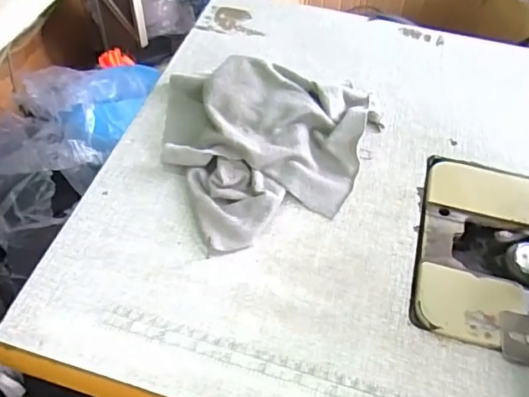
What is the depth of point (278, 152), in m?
0.47
